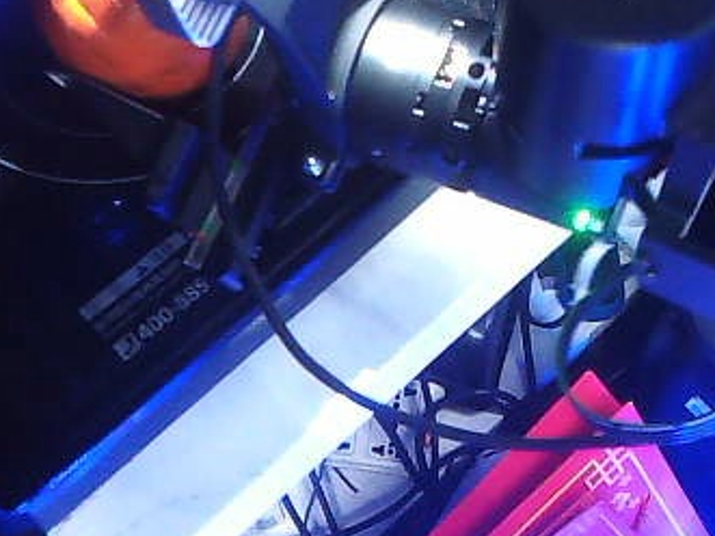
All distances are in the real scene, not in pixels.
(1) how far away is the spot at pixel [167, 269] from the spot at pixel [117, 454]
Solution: Around 6.6cm.
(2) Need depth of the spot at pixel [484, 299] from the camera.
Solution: Around 41.2cm.
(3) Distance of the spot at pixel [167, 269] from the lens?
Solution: Around 35.5cm.
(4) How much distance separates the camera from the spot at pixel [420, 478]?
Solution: Around 75.1cm.
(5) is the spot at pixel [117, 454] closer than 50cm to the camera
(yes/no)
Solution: Yes.
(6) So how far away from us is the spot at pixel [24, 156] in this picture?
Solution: Around 38.1cm.
